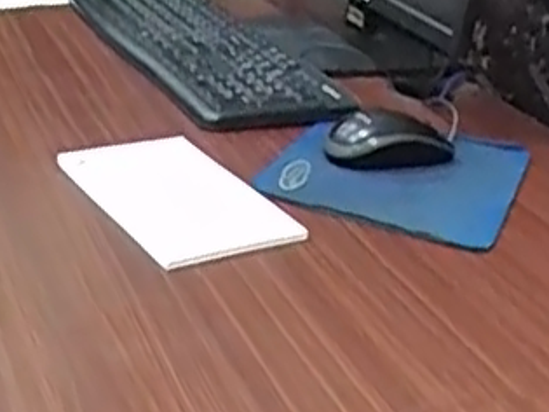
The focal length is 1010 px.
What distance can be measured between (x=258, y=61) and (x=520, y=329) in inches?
18.45

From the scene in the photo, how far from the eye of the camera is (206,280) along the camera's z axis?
0.639m

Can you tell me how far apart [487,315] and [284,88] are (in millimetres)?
369

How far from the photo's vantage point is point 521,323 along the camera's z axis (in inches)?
23.21

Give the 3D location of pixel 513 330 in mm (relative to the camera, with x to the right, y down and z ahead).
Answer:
(137, 72, 583)

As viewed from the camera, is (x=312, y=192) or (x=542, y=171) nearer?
(x=312, y=192)

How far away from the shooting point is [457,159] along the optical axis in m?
0.810

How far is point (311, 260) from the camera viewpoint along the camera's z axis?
665mm

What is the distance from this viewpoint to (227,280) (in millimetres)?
645

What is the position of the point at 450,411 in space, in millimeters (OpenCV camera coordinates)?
(89, 104, 514)

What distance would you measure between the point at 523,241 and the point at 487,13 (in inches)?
15.70

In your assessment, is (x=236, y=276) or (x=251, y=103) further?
(x=251, y=103)

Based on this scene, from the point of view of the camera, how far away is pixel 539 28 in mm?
984

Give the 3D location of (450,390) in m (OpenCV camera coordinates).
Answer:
(0.092, 0.096, 0.532)

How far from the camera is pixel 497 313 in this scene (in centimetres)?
60.2

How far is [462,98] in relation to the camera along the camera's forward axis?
103.9cm

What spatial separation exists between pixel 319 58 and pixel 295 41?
3.5cm

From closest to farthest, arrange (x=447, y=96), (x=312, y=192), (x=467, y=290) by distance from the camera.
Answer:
1. (x=467, y=290)
2. (x=312, y=192)
3. (x=447, y=96)

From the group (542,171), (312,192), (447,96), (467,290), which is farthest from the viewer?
(447,96)

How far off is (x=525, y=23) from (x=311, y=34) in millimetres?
218

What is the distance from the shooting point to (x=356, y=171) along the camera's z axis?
780mm

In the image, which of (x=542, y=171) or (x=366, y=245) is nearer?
(x=366, y=245)

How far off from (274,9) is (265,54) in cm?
38.6
